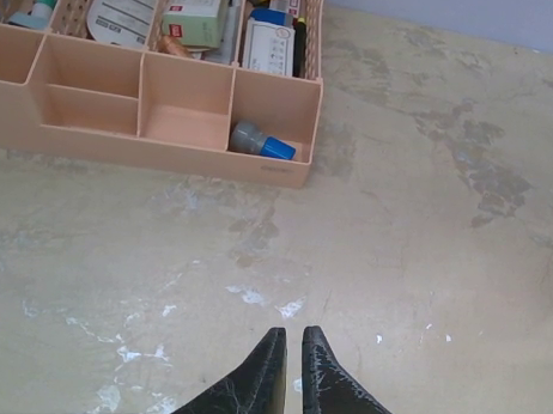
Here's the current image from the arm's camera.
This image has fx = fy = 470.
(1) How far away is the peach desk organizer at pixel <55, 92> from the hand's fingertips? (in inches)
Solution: 15.1 inches
